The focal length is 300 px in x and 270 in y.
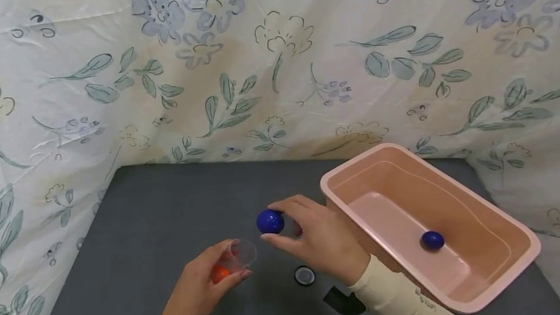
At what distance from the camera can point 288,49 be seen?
1.815 feet

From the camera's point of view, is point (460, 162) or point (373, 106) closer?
point (373, 106)

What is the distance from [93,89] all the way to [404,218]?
735 millimetres

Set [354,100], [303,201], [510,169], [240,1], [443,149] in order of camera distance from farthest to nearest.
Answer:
[443,149], [510,169], [354,100], [240,1], [303,201]

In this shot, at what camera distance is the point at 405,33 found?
1.835 ft

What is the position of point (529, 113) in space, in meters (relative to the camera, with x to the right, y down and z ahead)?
(0.522, -0.105, 0.680)

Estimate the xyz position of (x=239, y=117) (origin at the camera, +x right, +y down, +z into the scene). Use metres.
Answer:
(-0.097, -0.105, 0.706)

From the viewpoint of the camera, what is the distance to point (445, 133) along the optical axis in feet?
2.606

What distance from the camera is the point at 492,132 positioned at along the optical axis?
2.520 feet

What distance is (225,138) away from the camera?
78.1cm

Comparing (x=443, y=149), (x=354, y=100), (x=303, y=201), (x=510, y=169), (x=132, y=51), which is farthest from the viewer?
(x=443, y=149)

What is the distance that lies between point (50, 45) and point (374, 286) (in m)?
0.616

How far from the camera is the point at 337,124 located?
0.748 metres

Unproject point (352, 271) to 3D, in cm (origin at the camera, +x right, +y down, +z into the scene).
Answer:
(8.5, 15.1, 38.0)

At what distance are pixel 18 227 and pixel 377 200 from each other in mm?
761

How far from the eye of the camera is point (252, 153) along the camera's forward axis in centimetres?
85.2

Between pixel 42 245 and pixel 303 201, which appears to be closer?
pixel 303 201

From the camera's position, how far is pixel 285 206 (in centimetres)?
43.9

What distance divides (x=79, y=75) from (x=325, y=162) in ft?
2.205

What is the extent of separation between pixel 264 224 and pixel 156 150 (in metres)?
0.522

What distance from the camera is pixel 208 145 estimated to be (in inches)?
31.26

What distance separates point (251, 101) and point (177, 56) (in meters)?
0.190

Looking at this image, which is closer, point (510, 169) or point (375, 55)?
point (375, 55)
